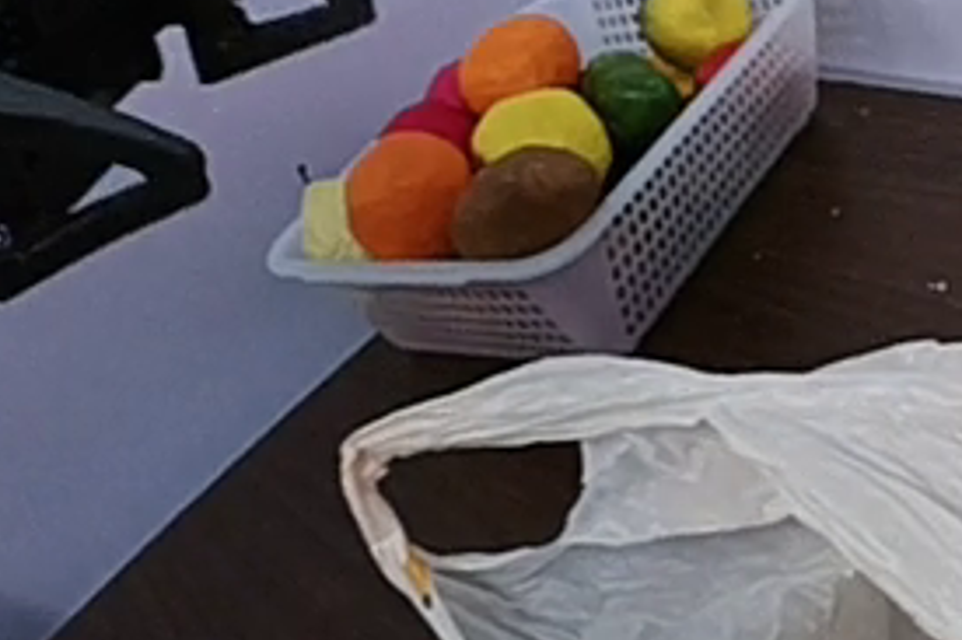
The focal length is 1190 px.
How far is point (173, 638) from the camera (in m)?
0.661
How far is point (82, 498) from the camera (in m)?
0.766
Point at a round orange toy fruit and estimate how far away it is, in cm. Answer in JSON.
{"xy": [404, 190], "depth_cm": 62.6}
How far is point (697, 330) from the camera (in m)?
0.654
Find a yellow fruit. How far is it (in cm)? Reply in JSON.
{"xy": [543, 117], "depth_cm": 62.2}
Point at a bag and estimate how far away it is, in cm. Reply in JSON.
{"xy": [876, 571], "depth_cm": 26.6}
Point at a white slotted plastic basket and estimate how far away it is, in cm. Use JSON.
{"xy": [589, 295], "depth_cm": 60.6}
